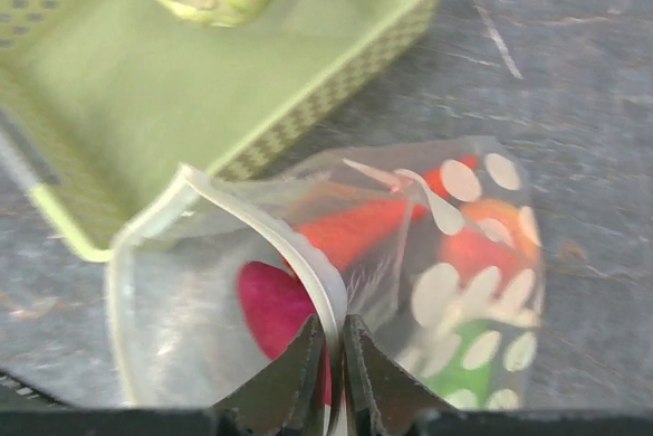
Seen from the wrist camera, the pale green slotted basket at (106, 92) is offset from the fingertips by 18 cm to the left.
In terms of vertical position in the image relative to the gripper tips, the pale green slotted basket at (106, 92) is further up.
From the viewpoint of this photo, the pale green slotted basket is 37 cm away.
